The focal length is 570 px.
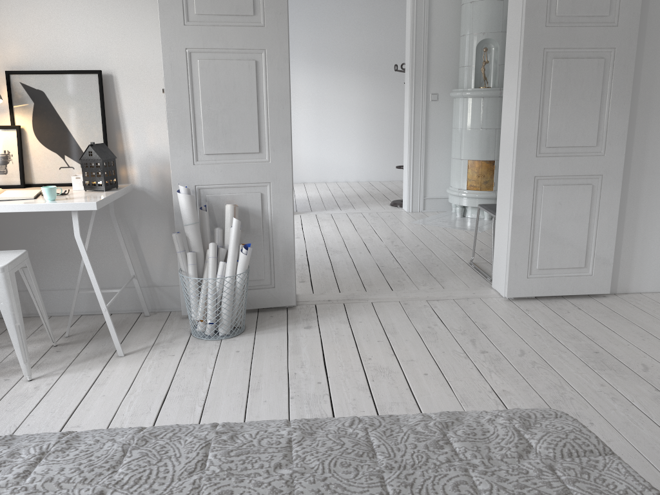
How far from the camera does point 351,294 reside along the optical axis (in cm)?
368

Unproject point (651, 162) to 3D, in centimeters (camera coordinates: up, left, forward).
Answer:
(51, -195, 347)

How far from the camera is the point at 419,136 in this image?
6.35 metres

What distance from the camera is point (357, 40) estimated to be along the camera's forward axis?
871cm

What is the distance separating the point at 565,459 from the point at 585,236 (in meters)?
2.79

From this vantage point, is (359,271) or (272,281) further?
(359,271)

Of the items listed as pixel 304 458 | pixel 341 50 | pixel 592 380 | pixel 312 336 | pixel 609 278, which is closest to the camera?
pixel 304 458

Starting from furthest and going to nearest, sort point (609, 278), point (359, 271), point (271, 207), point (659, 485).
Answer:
point (359, 271)
point (609, 278)
point (271, 207)
point (659, 485)

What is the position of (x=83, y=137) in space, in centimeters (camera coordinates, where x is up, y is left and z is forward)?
(59, 134, 311)

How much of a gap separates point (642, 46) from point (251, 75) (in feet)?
7.40

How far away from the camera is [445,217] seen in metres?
6.19

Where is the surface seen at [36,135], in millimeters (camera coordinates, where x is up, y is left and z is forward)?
(593, 1586, 3087)

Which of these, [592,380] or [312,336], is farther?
[312,336]

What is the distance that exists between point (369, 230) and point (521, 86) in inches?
102

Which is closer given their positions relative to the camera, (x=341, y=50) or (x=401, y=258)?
(x=401, y=258)

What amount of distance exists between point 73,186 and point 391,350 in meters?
1.85

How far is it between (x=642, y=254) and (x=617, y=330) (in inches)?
31.4

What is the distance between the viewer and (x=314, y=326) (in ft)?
10.4

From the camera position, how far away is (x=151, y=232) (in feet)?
10.9

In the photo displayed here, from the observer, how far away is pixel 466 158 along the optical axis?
5.95m

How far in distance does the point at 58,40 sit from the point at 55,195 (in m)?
0.97

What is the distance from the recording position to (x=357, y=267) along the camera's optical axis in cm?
432

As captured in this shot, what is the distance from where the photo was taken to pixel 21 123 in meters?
3.07
